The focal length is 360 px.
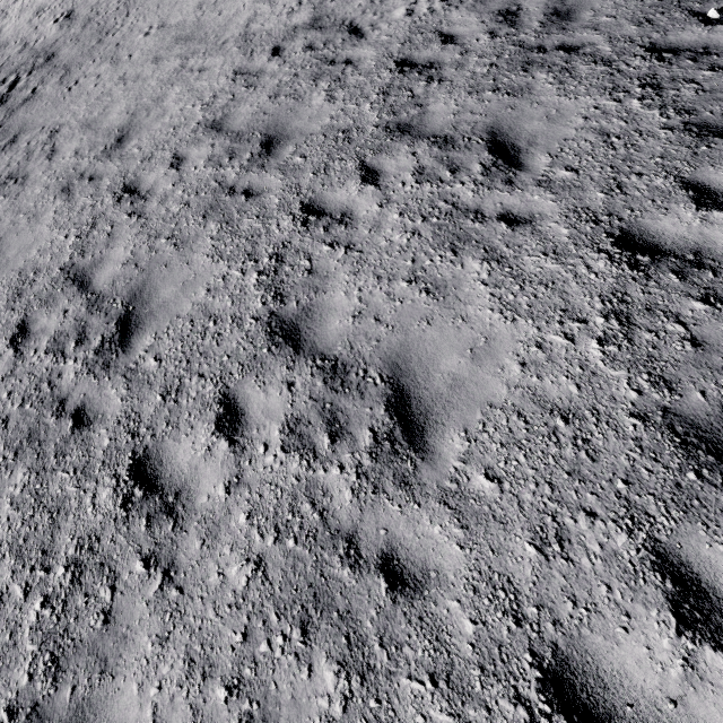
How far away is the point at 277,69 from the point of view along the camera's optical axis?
8.10m

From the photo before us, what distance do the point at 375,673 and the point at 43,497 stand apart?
3907 mm

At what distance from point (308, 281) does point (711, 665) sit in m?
4.79

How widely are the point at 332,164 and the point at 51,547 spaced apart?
20.2 feet

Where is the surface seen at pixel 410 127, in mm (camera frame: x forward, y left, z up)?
(5926, -806, 3842)

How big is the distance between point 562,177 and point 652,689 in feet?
16.6

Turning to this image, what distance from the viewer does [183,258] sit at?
550 centimetres

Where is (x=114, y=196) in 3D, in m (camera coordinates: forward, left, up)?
(6.90, 4.71, 3.16)

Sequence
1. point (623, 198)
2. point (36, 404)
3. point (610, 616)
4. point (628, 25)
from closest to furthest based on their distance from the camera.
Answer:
point (610, 616)
point (623, 198)
point (36, 404)
point (628, 25)

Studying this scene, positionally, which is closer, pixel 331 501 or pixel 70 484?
pixel 331 501

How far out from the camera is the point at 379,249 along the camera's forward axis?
15.5 ft

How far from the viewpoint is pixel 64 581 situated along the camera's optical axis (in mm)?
3457

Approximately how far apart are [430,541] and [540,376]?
1813mm

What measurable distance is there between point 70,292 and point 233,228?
2.78 metres

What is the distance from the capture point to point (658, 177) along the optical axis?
4.30 metres

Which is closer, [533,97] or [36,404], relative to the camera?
[36,404]

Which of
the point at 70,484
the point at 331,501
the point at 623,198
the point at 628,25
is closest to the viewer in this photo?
the point at 331,501

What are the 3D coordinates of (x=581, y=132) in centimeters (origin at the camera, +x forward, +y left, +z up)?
(497, -302, 315)

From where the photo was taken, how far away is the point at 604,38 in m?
5.94

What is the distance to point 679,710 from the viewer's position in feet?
7.33

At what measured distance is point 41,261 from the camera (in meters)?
6.34

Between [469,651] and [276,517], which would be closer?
[469,651]

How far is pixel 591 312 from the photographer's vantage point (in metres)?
3.65
